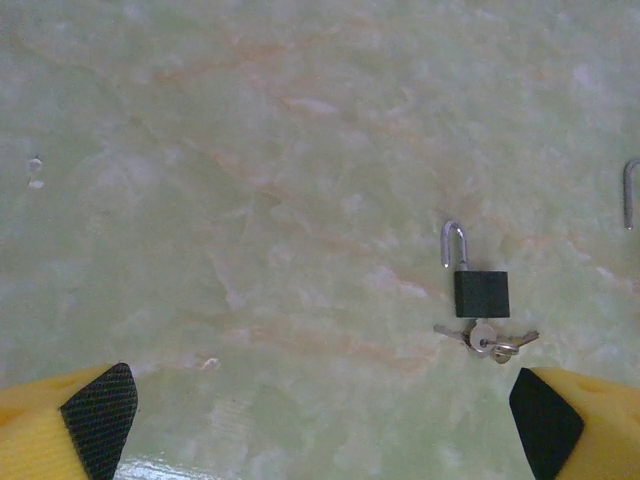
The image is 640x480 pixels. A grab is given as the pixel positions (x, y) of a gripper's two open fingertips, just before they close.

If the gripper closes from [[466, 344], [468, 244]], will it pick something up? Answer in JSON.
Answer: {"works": true}

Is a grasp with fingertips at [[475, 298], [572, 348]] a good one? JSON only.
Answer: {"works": false, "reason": "finger_hits_object"}

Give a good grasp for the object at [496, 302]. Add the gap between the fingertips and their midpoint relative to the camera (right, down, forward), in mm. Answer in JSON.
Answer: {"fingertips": [[439, 293], [512, 293]], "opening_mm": 53, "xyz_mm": [97, 33, 242]}

